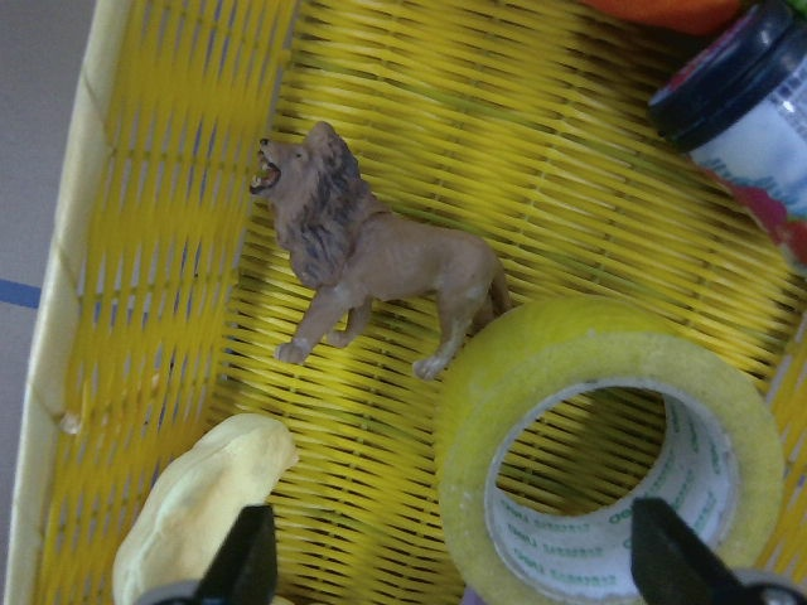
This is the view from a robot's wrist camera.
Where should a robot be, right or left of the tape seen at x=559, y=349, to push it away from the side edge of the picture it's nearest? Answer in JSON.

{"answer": "right"}

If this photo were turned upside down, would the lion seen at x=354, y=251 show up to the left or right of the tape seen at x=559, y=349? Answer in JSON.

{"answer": "right"}

